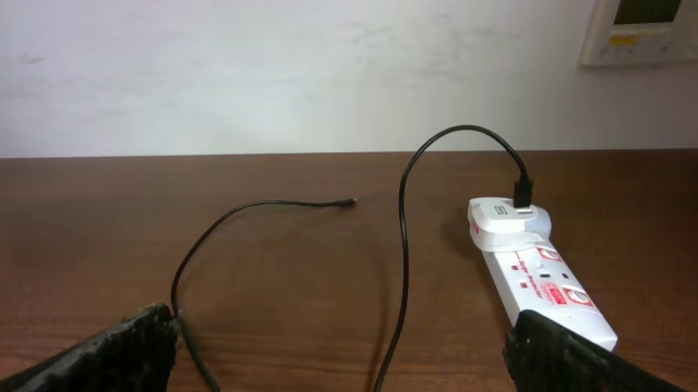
Question: From the camera's point of view, which is nearer: the pale wall located at (305, 65) or the spot at (536, 362)?
Answer: the spot at (536, 362)

Question: camera to the spot at (441, 142) distance pls
Answer: 61.1 cm

Question: Please determine how far apart the spot at (315, 247) and the pale wall located at (305, 65) are.
Answer: 31.0 cm

Question: whether the spot at (315, 247) is farther from the viewer than the spot at (484, 175)
(yes/no)
Answer: no

